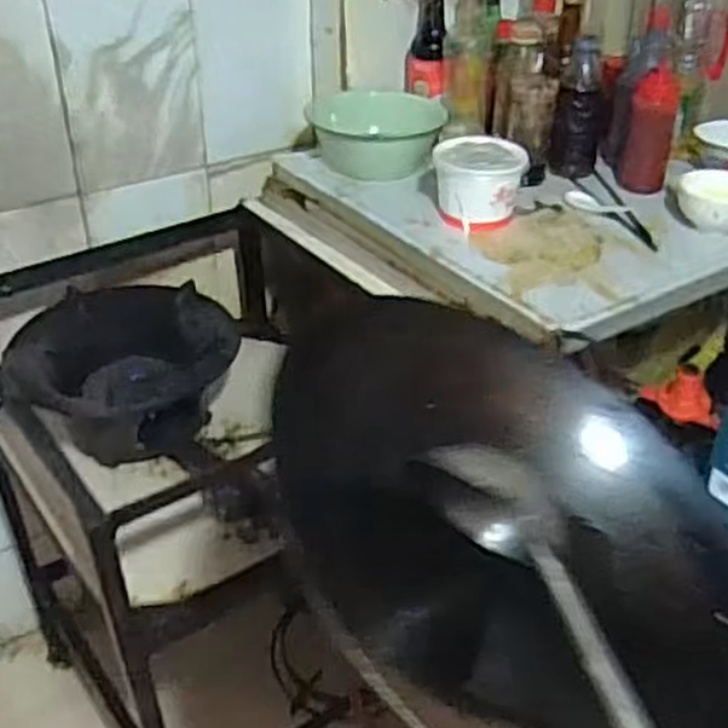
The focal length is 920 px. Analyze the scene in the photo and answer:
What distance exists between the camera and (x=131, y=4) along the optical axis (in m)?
1.291

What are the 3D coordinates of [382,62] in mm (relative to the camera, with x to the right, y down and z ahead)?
(31, -469, 1439)

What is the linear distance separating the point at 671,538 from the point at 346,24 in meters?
0.991

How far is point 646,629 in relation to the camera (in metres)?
0.676

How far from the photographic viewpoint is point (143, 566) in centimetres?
103.7

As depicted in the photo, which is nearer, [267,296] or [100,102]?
[100,102]

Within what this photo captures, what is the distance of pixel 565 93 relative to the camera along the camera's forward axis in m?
1.294

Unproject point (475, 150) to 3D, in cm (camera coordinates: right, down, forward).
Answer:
(14.8, -28.0, 120.7)

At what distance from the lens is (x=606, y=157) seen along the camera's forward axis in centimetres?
139.9

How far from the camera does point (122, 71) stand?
4.356 feet

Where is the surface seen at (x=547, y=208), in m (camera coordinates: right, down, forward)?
(0.256, -0.216, 1.274)

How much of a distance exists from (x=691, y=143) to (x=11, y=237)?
1005mm

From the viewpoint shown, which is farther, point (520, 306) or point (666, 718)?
point (520, 306)

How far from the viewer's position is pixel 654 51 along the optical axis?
130.9 centimetres

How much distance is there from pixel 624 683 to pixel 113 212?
1.145m

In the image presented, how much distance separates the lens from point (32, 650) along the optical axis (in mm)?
1658

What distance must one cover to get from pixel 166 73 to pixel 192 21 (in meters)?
0.083

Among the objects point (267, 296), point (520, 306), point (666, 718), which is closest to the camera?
point (666, 718)

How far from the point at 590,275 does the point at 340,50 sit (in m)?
0.597

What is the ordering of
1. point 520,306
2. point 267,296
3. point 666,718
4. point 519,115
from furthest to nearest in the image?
1. point 267,296
2. point 519,115
3. point 520,306
4. point 666,718

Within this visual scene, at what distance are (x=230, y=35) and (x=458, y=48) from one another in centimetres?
34.1

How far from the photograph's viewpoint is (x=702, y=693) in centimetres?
66.2
